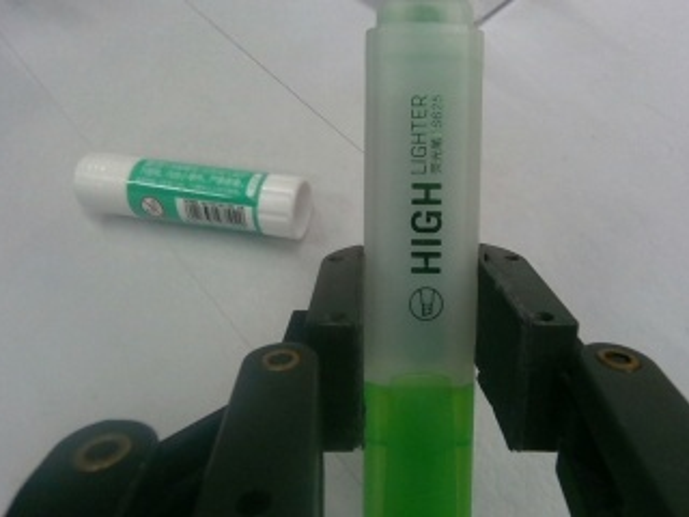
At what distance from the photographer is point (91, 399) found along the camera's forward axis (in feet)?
0.602

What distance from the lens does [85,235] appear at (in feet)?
0.706

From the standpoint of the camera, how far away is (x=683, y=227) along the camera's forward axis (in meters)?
0.179

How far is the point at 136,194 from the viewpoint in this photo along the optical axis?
0.633 feet

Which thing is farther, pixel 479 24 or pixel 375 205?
pixel 479 24

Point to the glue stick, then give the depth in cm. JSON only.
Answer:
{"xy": [190, 194], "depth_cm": 18.7}

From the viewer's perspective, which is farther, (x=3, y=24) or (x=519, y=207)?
(x=3, y=24)

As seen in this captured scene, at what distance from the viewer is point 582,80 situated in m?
0.214

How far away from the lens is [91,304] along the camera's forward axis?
201mm

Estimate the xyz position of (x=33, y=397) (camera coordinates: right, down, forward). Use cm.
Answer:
(-12.0, 5.4, 18.8)

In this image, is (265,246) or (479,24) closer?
(265,246)

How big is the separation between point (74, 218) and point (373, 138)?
7.40 inches

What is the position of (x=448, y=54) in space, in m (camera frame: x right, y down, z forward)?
(0.018, -0.034, 0.077)

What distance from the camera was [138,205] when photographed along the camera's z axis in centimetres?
19.6

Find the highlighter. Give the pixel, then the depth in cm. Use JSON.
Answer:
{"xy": [423, 216], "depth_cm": 7.9}

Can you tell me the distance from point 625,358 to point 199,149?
205mm

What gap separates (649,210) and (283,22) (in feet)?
0.674

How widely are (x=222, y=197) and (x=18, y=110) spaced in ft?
0.496

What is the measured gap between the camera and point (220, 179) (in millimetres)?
187
